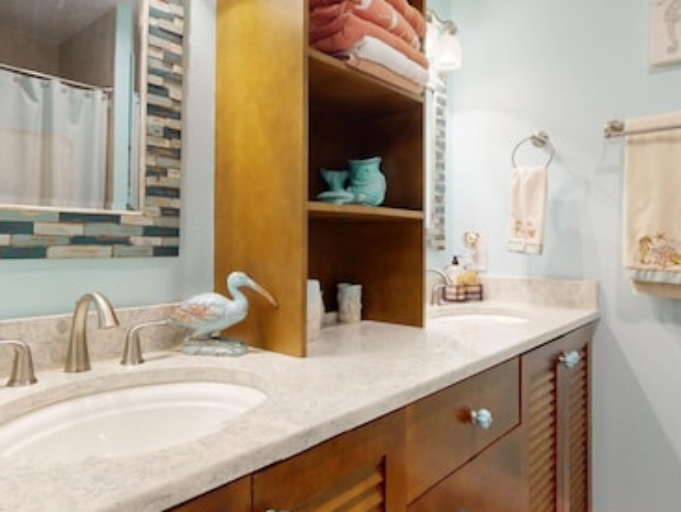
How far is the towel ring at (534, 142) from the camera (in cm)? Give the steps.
Edge pixels: (510, 152), (555, 152)
Real size ≈ 18.4 cm
Size in pixels = 555 − 510 = 45 px
Focal length ≈ 500 px
Depth = focal length × real size / size in pixels = 500 × 18.4 / 45 = 204.4 cm
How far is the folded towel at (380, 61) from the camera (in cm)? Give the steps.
Edge pixels: (351, 46), (429, 80)
Real size ≈ 20.6 cm
Size in pixels = √((429 − 351)² + (80 − 46)²) = 85 px
Depth = focal length × real size / size in pixels = 500 × 20.6 / 85 = 121.2 cm
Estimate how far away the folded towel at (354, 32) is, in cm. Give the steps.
Edge pixels: (309, 42), (425, 57)
Real size ≈ 27.8 cm
Size in pixels = √((425 − 309)² + (57 − 42)²) = 117 px
Depth = focal length × real size / size in pixels = 500 × 27.8 / 117 = 118.8 cm
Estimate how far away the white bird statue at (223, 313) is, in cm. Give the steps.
Edge pixels: (182, 350), (274, 297)
Real size ≈ 22.8 cm
Size in pixels = √((274 − 182)² + (350 − 297)²) = 106 px
Depth = focal length × real size / size in pixels = 500 × 22.8 / 106 = 107.5 cm
